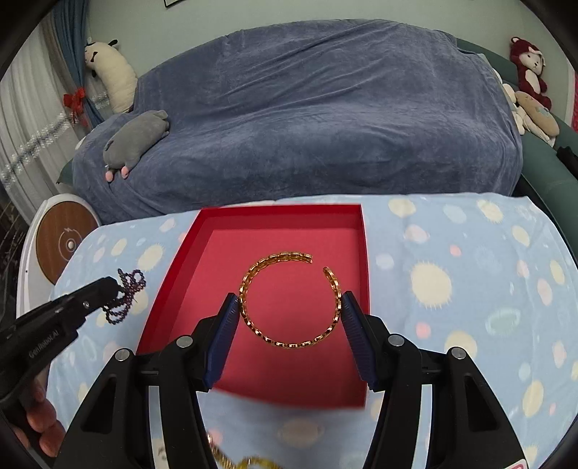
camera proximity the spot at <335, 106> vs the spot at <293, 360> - the spot at <293, 360>
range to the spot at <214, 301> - 27.7 cm
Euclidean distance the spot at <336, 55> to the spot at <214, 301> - 115.7 cm
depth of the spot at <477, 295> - 21.0 cm
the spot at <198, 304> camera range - 27.7 cm
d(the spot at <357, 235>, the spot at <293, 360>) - 18.8 cm
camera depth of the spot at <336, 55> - 78.4 cm
